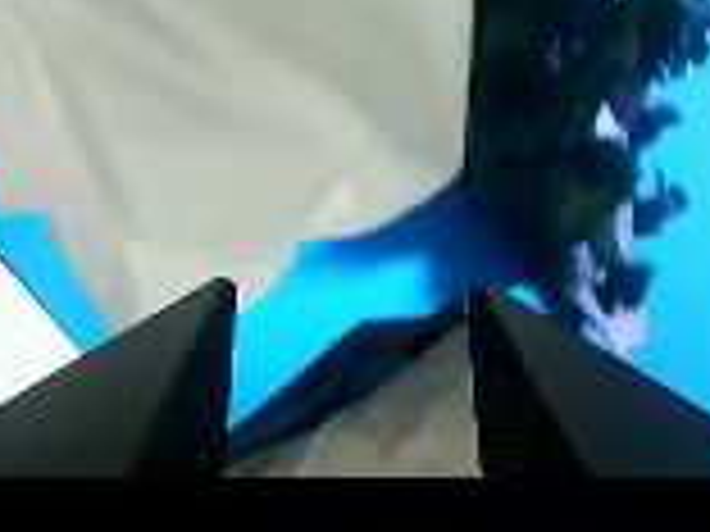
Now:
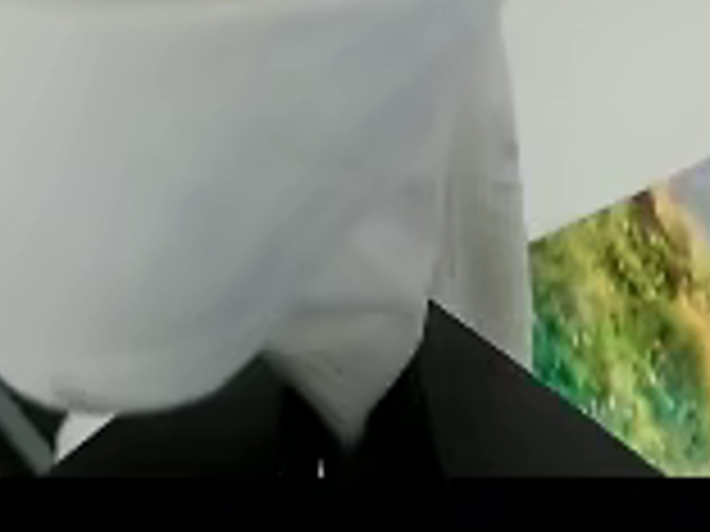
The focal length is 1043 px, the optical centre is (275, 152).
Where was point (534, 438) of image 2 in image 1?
on the gripper
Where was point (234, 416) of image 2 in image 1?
on the gripper
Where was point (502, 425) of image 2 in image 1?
on the gripper
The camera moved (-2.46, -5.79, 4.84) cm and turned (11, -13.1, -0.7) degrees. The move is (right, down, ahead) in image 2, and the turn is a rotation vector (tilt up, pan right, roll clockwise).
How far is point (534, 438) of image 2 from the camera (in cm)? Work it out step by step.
Match in image 1: it moves with the camera, so can't triangulate
Depth by eye ≈ 11.3 cm
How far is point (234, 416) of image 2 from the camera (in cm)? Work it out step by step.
Match in image 1: it moves with the camera, so can't triangulate
Depth by eye ≈ 12.1 cm
